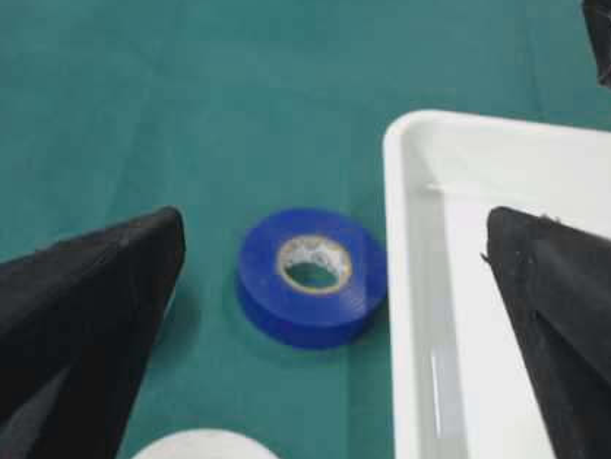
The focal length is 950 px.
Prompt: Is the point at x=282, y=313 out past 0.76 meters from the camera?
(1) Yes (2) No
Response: (2) No

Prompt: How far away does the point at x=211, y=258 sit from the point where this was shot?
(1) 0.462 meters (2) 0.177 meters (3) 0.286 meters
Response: (1) 0.462 meters

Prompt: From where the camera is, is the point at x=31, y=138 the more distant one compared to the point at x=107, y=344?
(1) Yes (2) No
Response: (1) Yes

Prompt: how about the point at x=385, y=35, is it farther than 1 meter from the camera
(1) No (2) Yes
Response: (1) No

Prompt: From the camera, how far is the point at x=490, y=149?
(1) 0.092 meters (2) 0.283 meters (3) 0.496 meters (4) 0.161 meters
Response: (3) 0.496 meters

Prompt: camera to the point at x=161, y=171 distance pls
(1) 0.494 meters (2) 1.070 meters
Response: (1) 0.494 meters

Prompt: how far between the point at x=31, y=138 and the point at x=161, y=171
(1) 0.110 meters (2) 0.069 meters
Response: (2) 0.069 meters

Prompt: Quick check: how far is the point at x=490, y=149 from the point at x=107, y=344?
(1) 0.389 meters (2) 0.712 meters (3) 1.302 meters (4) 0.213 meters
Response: (1) 0.389 meters

